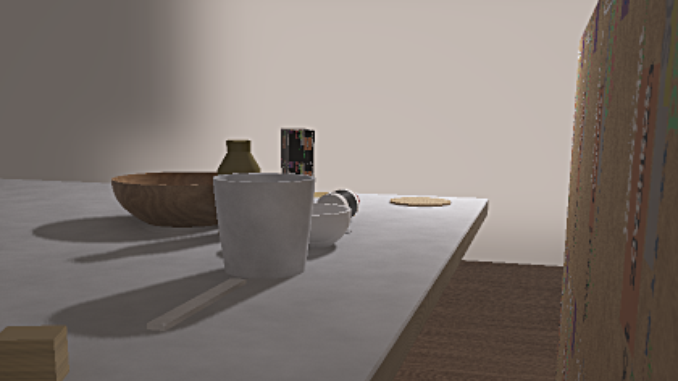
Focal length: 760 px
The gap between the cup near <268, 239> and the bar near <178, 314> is 2 cm.
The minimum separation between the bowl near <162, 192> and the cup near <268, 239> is 19 cm.
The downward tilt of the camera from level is 6 degrees.
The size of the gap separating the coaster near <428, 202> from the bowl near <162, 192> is 26 cm.
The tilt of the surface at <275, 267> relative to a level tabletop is 83 degrees.
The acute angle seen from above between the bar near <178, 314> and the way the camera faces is 15 degrees.
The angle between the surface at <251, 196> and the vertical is 5 degrees.
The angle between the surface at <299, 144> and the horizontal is 90 degrees.
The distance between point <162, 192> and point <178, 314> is 40 cm.
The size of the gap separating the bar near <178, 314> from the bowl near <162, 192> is 29 cm.
